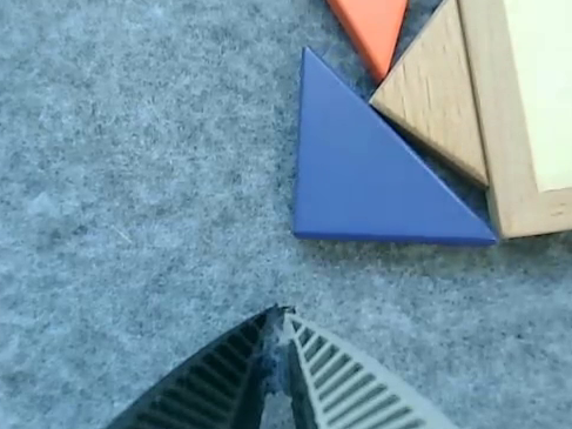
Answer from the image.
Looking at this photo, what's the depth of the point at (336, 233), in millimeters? 120 mm
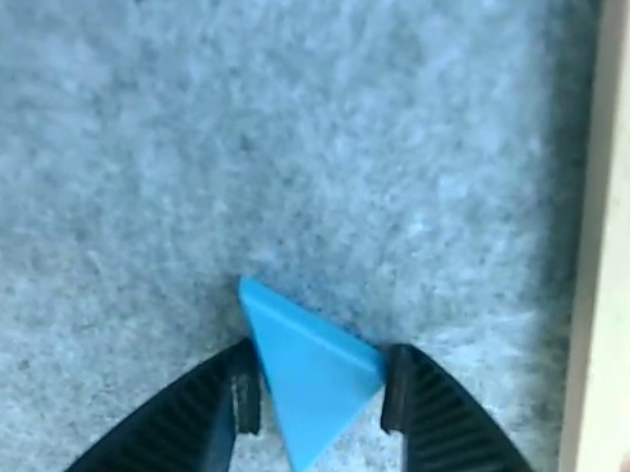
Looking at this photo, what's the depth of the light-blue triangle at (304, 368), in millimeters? 110 mm
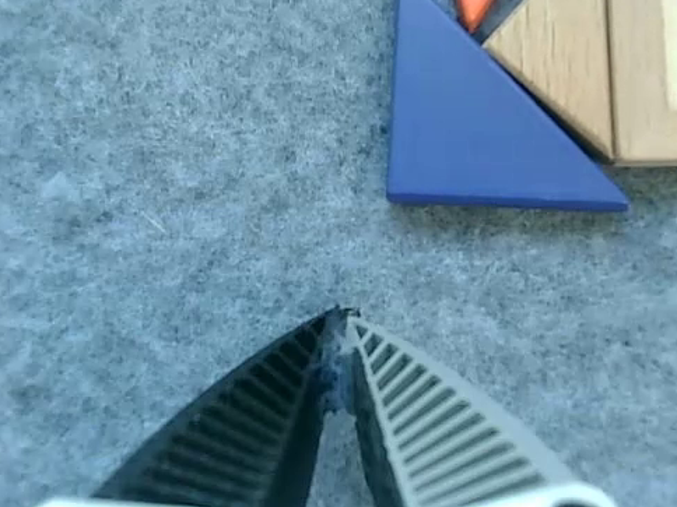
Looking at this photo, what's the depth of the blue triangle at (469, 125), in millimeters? 116 mm
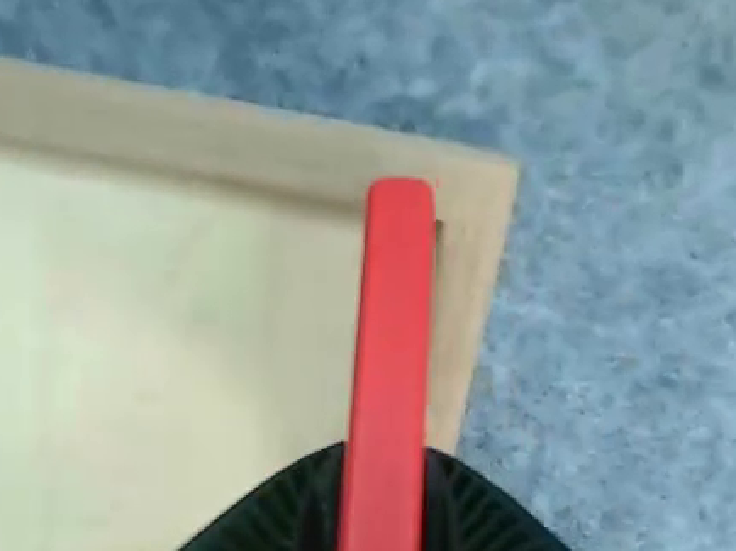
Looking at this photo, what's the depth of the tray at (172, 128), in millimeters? 116 mm
